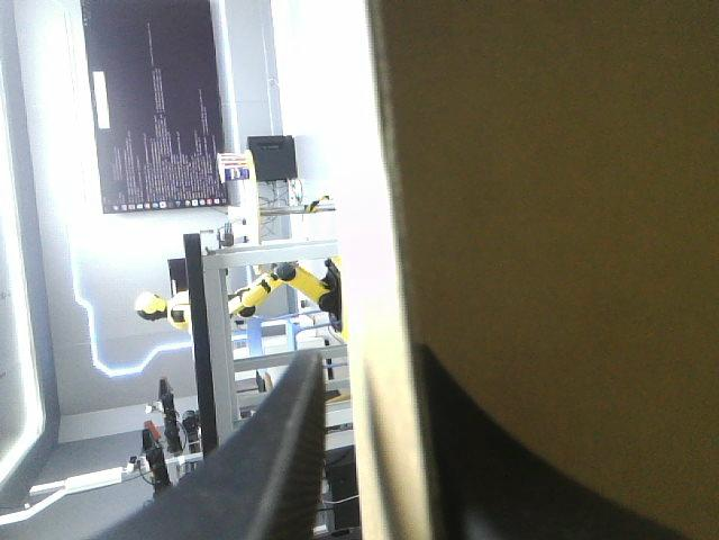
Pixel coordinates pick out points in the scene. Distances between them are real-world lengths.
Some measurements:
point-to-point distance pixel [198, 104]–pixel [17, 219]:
1.6 meters
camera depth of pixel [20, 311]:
4.1 meters
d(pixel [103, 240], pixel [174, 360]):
1.1 meters
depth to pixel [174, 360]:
4.6 meters
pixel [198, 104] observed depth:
4.5 meters
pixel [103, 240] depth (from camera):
4.4 meters
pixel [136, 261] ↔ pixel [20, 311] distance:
0.9 meters
